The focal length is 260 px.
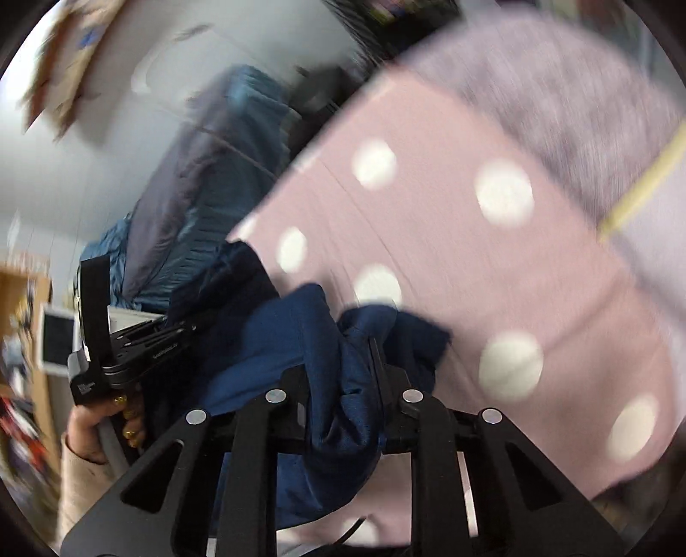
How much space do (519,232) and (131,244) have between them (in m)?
1.862

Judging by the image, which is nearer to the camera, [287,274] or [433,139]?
[433,139]

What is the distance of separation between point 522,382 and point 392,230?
0.220 metres

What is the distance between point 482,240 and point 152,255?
1411 millimetres

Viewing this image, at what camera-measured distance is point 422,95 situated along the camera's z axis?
29.0cm

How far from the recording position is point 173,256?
114.6 centimetres

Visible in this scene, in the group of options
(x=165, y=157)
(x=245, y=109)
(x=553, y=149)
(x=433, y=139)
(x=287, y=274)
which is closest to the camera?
(x=553, y=149)

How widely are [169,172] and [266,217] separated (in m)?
0.883

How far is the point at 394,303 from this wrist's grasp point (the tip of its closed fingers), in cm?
17.0

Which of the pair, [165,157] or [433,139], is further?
[165,157]

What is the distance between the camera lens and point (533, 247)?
204 millimetres

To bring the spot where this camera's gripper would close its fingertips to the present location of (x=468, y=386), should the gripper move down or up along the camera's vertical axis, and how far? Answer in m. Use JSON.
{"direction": "down", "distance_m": 0.071}

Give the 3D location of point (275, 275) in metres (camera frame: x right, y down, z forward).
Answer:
(-0.113, -0.003, 0.419)

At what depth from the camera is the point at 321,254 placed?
36.6 centimetres

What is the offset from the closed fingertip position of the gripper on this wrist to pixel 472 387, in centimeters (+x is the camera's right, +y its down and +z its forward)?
(12.3, 7.1, 9.1)

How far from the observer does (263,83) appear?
0.837 m

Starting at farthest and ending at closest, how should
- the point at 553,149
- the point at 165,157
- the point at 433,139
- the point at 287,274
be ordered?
the point at 165,157 → the point at 287,274 → the point at 433,139 → the point at 553,149

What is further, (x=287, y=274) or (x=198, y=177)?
(x=198, y=177)

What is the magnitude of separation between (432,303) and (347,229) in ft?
0.491

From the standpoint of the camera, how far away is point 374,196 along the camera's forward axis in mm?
327

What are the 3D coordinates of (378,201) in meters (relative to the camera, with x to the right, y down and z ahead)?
(0.042, -0.096, 0.322)

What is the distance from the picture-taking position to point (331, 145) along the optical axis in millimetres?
392

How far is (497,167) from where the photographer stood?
22.9 centimetres

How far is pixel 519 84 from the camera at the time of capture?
18.4cm

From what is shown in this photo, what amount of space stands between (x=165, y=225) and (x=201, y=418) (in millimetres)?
1163

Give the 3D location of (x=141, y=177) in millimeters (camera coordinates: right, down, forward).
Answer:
(-1399, -689, 1306)

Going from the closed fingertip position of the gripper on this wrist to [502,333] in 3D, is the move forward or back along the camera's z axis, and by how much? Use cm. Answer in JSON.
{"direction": "forward", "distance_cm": 8.6}
